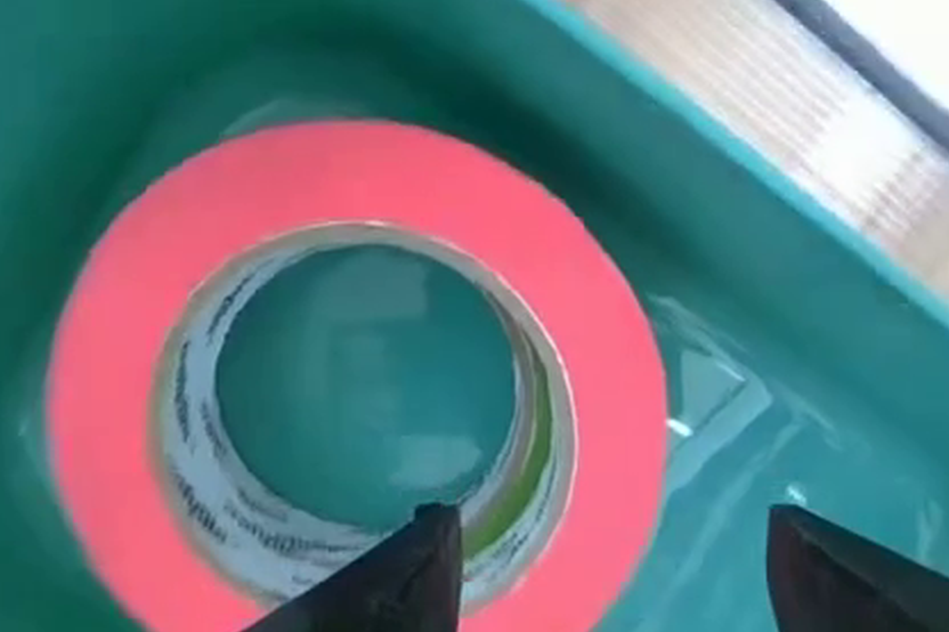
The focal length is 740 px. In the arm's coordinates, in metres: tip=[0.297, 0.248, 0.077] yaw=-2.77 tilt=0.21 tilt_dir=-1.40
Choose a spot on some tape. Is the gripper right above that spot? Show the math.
Tape: pixel (206, 548)
Spot straight below the gripper: (606, 504)
Error right in the image: about -0.075 m
Error up in the image: about -0.010 m
Image right, in the arm's axes = (cos(yaw), sin(yaw)) = (cos(-2.77), sin(-2.77)) = (-0.932, -0.363)
Image up, in the arm's axes = (-sin(yaw), cos(yaw)) = (0.363, -0.932)
Move = error right * image right + error up * image up = -0.075 * (-0.932, -0.363) + (-0.010) * (0.363, -0.932) = (0.066, 0.037) m
Target = tip + move = (0.297, 0.248) + (0.066, 0.037) = (0.363, 0.285) m
Distance to move = sqrt(0.066^2 + 0.037^2) = 0.076 m
Lined up (within 0.02 m)? 0.076 >= 0.02, so no
